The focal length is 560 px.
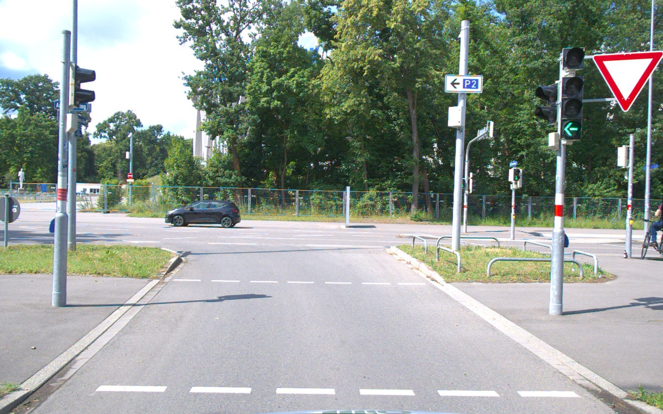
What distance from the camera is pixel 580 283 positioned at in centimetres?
1036

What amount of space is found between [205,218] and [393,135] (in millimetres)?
18024

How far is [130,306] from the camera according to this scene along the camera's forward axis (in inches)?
303

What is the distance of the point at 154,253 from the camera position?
42.6ft

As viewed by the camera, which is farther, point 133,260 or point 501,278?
point 133,260

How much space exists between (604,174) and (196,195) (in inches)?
1267

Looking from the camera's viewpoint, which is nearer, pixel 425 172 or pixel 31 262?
pixel 31 262

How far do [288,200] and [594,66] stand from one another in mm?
41068

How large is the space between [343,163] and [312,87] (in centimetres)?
640

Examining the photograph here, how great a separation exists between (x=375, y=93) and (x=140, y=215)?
19.3 meters

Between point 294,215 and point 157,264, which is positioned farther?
point 294,215

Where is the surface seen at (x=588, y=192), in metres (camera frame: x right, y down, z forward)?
(19.51, -0.83, 43.27)

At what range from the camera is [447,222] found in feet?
127

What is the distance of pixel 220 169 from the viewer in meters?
43.8

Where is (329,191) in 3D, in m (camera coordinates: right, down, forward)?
(-0.54, -0.87, 42.81)

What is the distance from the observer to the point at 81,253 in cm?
1245

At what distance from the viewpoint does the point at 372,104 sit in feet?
139

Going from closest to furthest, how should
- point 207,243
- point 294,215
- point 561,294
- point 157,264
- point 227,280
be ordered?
point 561,294 < point 227,280 < point 157,264 < point 207,243 < point 294,215

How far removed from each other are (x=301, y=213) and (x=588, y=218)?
21.8 m

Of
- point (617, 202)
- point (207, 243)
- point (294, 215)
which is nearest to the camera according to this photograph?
point (207, 243)

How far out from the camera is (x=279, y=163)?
45.9 meters

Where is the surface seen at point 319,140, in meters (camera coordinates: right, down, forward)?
(-1.32, -4.49, 41.89)

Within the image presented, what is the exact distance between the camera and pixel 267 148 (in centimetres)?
4452
